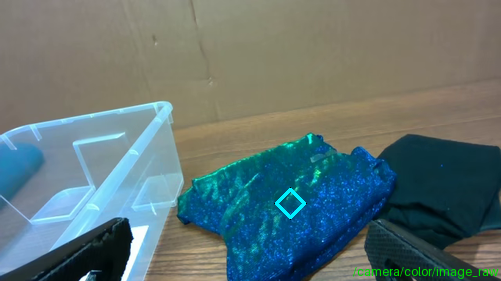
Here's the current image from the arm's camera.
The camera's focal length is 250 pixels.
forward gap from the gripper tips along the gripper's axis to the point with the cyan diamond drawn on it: 14.8 cm.
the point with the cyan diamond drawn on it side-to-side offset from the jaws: Right: 4.5 cm.
